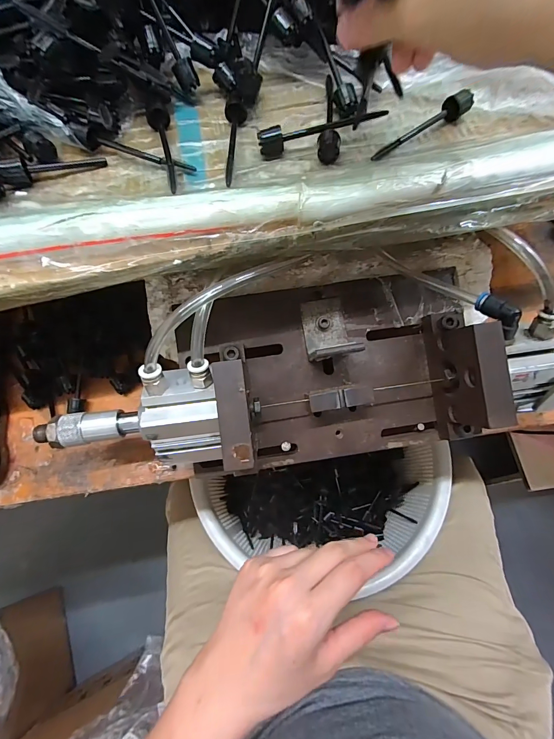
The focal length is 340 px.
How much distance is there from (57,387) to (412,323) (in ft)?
1.090

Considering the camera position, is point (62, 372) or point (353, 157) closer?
point (353, 157)

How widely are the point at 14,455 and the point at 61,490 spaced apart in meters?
0.058

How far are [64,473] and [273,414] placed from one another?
0.634ft

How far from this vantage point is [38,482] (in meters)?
0.303

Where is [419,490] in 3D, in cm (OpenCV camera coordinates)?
(20.9, 17.8, 50.7)

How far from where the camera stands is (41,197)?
219 millimetres

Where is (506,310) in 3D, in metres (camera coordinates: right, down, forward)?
(0.155, -0.040, 0.232)

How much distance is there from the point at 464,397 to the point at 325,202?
0.168 metres

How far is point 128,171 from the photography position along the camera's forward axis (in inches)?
9.19

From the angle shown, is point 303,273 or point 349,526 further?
point 349,526

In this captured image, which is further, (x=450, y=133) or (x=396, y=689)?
(x=396, y=689)

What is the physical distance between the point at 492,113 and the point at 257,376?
0.849ft

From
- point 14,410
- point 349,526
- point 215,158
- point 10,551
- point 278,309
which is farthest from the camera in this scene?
point 10,551

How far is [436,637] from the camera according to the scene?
0.386m

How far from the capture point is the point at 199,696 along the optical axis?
21.1 cm

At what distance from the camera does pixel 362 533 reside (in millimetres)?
503

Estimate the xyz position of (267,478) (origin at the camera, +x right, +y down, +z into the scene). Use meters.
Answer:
(-0.014, 0.156, 0.493)

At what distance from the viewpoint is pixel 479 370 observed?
0.230 metres

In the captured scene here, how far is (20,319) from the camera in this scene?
1.123ft

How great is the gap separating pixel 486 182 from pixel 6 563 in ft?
4.234

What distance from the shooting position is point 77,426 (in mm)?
246

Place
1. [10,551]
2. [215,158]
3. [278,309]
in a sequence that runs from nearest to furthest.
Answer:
[215,158]
[278,309]
[10,551]
